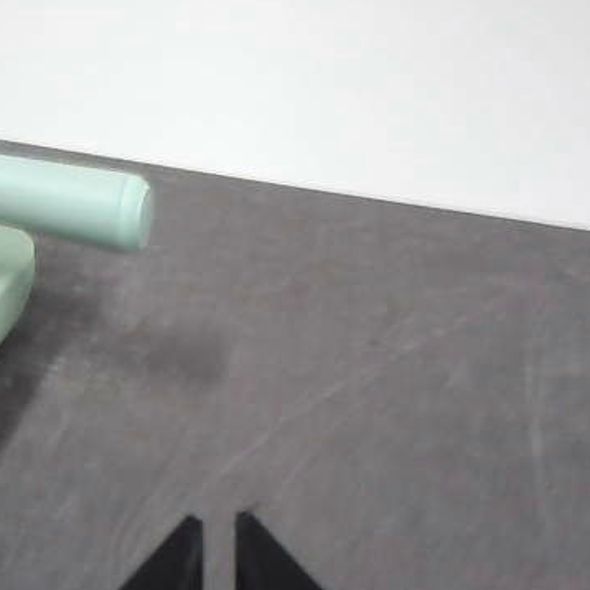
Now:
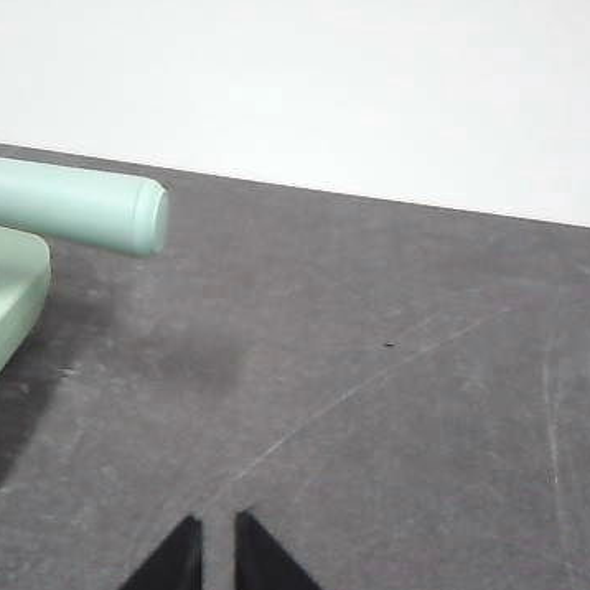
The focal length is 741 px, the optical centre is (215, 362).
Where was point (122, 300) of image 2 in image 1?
[108, 297]
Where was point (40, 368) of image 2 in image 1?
[24, 363]
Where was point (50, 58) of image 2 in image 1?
[36, 56]
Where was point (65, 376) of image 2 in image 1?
[49, 371]
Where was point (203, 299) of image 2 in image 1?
[189, 296]
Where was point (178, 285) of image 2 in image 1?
[164, 283]
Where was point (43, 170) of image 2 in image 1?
[27, 163]
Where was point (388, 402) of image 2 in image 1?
[372, 398]
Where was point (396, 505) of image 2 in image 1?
[380, 499]
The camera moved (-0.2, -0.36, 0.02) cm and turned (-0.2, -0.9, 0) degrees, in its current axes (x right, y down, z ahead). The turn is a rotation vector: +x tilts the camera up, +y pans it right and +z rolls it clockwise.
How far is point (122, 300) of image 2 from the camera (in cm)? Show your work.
Same point in image 1: (108, 297)
Lens distortion: small
With the camera's turn undone = (108, 297) rotated by (0.2, 0.9, 0) degrees = (120, 295)
Parallax in y = 295 - 300 = -5 px, too small to triangulate
Depth by eye ≈ 47.1 cm
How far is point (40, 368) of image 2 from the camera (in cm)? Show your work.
Same point in image 1: (24, 363)
Lens distortion: small
With the camera's turn undone = (24, 363) rotated by (0.2, 0.9, 0) degrees = (36, 360)
Parallax in y = 360 - 368 = -8 px, too small to triangulate
Depth by eye ≈ 39.4 cm
